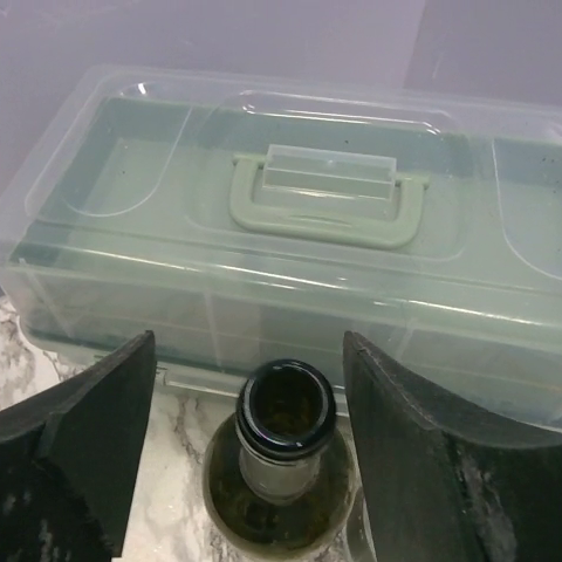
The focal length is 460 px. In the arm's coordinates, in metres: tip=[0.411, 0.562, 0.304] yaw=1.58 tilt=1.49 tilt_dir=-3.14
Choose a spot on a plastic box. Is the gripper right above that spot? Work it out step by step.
Plastic box: pixel (322, 268)
Spot straight below the gripper: (253, 419)
Gap right in the picture ~ 0.037 m
Gap up in the picture ~ 0.080 m
Picture right, in the arm's axes = (cos(yaw), sin(yaw)) = (cos(1.58), sin(1.58)) = (-0.009, 1.000)
Picture up, in the arm's axes = (-sin(yaw), cos(yaw)) = (-1.000, -0.009)
Move = gap right * picture right + gap up * picture up = 0.037 * (-0.009, 1.000) + 0.080 * (-1.000, -0.009) = (-0.080, 0.036) m
Target = tip + move = (0.411, 0.562) + (-0.080, 0.036) = (0.331, 0.598) m
Length of the move = sqrt((-0.080)**2 + 0.036**2) = 0.088 m
Lined up (within 0.02 m)? 0.088 >= 0.02, so no
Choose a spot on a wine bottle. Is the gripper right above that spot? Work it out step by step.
Wine bottle: pixel (285, 410)
Spot straight below the gripper: (253, 419)
Gap right in the picture ~ 0.011 m
Gap up in the picture ~ -0.024 m
Picture right, in the arm's axes = (cos(yaw), sin(yaw)) = (cos(1.58), sin(1.58)) = (-0.009, 1.000)
Picture up, in the arm's axes = (-sin(yaw), cos(yaw)) = (-1.000, -0.009)
Move = gap right * picture right + gap up * picture up = 0.011 * (-0.009, 1.000) + (-0.024) * (-1.000, -0.009) = (0.024, 0.011) m
Target = tip + move = (0.411, 0.562) + (0.024, 0.011) = (0.435, 0.573) m
Length of the move = sqrt(0.024**2 + 0.011**2) = 0.026 m
Lined up (within 0.02 m)? 0.026 >= 0.02, so no
